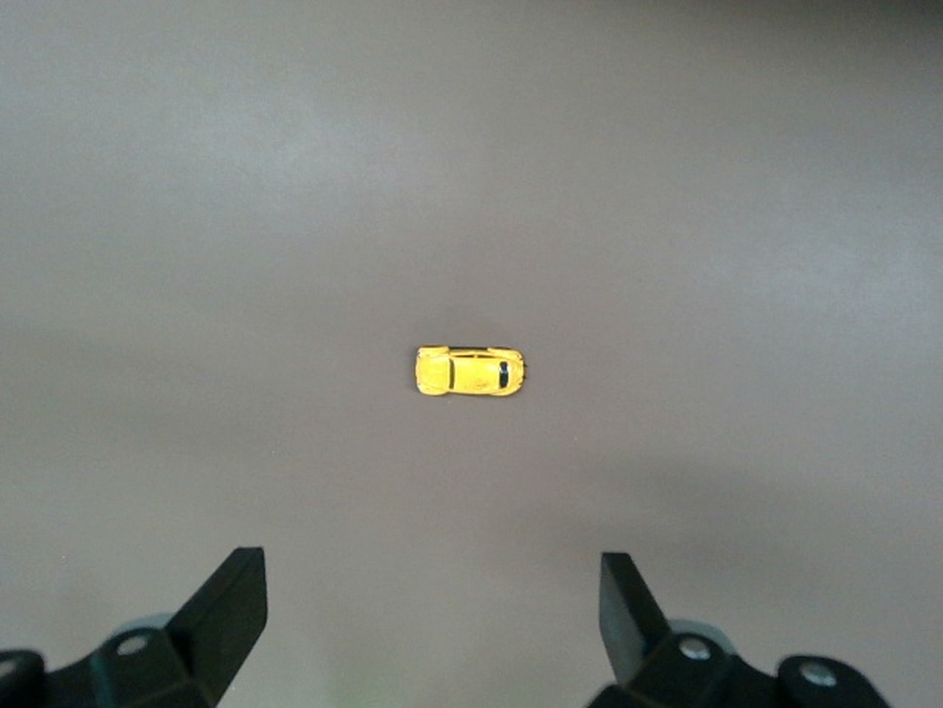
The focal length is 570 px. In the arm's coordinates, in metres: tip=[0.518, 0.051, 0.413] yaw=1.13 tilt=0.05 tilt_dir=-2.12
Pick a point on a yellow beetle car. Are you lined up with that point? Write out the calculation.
Yellow beetle car: pixel (463, 369)
Where the gripper would land: (478, 374)
Error right in the image ~ -0.013 m
Error up in the image ~ 0.005 m
Image right, in the arm's axes = (cos(yaw), sin(yaw)) = (cos(1.13), sin(1.13)) = (0.427, 0.904)
Image up, in the arm's axes = (-sin(yaw), cos(yaw)) = (-0.904, 0.427)
Move = error right * image right + error up * image up = -0.013 * (0.427, 0.904) + 0.005 * (-0.904, 0.427) = (-0.010, -0.010) m
Target = tip + move = (0.518, 0.051) + (-0.010, -0.010) = (0.508, 0.041) m
Distance to move = sqrt((-0.010)**2 + (-0.010)**2) = 0.014 m
Lined up (within 0.02 m)? 0.014 < 0.02, so yes
